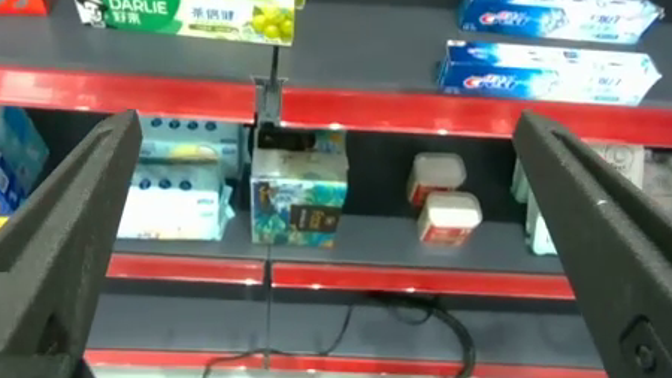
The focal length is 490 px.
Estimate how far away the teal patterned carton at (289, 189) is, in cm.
66.7
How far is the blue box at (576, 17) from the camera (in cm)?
52.6
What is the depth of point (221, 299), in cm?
112.0
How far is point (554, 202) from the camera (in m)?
0.112
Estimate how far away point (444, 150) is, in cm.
90.9
